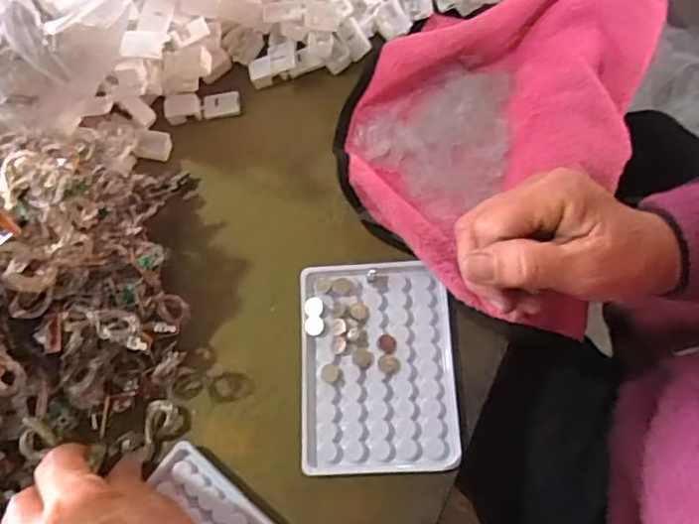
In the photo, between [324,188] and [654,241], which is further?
[324,188]

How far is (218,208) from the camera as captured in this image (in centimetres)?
42.7

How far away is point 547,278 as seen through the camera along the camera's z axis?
301mm

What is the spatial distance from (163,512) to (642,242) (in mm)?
275

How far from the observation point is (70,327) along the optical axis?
0.342 m

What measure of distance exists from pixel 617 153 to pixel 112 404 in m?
0.364

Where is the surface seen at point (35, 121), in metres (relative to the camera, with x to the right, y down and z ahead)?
(-0.203, -0.091, 0.385)

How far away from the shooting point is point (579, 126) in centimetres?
39.7

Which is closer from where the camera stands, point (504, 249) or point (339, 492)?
point (504, 249)

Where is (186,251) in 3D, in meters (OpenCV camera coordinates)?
(-0.114, -0.007, 0.414)

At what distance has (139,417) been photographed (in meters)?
0.384

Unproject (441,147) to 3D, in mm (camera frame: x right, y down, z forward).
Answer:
(63, -79, 411)

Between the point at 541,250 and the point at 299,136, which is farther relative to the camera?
the point at 299,136

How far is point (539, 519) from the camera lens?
1.314ft

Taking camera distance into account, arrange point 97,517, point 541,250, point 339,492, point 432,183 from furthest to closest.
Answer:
point 432,183, point 339,492, point 541,250, point 97,517

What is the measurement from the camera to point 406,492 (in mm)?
348

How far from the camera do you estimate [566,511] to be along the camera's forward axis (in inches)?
15.25

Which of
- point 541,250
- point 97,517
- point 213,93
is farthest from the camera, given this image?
point 213,93

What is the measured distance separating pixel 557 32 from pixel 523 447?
0.290 meters

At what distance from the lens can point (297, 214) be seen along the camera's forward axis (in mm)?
420

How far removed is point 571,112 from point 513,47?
7.6 cm

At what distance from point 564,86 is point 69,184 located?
0.318 m

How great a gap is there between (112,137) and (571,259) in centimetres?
30.8
